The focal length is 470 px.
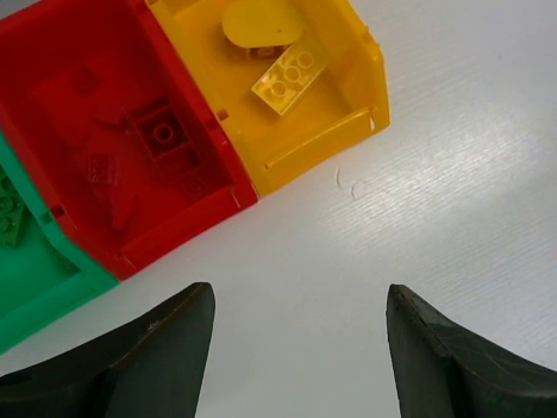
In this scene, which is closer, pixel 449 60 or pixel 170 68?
pixel 170 68

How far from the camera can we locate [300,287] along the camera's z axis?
385mm

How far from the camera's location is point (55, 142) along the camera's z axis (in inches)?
14.41

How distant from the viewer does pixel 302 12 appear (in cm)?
37.3

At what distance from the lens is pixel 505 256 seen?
38.9cm

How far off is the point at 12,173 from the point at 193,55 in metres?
0.137

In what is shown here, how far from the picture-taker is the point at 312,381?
379 mm

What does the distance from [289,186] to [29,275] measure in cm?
21.9

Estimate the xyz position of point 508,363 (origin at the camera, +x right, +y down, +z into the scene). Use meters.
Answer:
(0.040, 0.027, 0.077)

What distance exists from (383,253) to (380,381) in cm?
10.9

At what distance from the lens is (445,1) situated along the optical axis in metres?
0.406

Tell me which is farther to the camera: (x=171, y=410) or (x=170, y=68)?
(x=170, y=68)

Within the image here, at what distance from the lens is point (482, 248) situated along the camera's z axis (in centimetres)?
39.0

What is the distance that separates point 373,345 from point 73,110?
0.308m

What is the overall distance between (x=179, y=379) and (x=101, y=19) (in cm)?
30.7

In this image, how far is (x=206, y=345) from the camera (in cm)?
14.5

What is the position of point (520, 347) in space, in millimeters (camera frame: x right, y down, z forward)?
(213, 121, 383)

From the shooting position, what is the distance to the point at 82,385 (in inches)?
2.85

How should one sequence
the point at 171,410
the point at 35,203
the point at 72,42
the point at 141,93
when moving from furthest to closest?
1. the point at 141,93
2. the point at 72,42
3. the point at 35,203
4. the point at 171,410

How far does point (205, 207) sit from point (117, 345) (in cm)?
25.3

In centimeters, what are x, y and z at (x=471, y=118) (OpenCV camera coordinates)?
(16.9, -7.9, 39.8)

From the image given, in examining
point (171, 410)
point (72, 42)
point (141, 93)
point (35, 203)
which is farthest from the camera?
point (141, 93)

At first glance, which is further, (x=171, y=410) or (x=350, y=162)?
(x=350, y=162)
